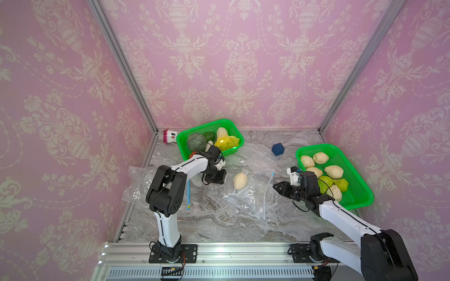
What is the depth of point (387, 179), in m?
0.758
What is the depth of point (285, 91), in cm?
102.4
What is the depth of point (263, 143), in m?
1.155
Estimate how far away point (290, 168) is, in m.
0.830
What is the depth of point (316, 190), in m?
0.680
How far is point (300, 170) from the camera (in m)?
0.803
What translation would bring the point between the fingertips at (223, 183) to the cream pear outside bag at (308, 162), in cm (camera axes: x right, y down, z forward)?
47.7, -11.0, 4.7
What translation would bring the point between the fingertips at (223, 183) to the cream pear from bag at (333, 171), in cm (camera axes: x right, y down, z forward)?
59.5, -6.4, 0.5
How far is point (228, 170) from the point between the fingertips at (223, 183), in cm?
10.7
